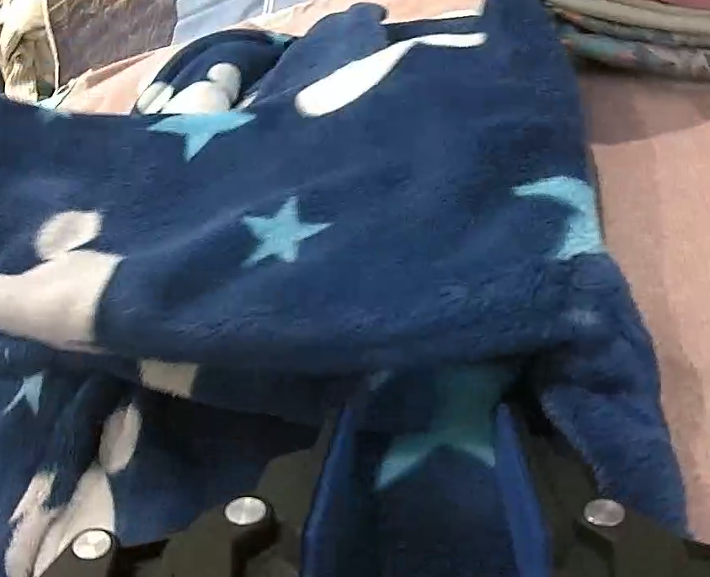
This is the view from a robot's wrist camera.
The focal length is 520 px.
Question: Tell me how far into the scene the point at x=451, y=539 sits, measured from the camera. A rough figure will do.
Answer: 0.11 metres

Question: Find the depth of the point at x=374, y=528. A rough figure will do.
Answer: 0.11 metres

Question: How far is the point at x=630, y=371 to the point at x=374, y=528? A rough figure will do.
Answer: 0.07 metres

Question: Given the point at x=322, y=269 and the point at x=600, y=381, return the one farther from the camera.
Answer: The point at x=322, y=269

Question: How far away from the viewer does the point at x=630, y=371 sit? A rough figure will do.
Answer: 0.10 metres

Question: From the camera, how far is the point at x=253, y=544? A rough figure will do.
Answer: 0.07 metres

